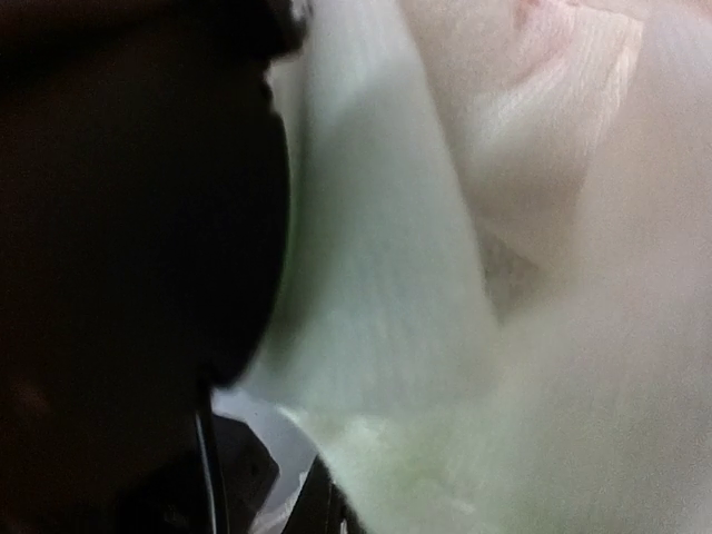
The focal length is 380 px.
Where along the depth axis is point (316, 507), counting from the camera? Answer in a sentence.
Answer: The camera is 6.6 centimetres from point (316, 507).
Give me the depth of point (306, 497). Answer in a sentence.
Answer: I'd say 6.9 centimetres.
